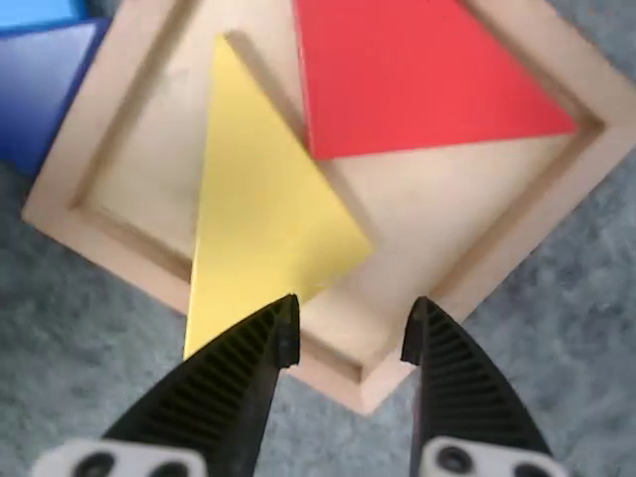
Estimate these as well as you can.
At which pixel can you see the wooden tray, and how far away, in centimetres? 497,252, 13.9 cm
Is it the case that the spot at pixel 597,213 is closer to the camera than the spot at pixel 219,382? no
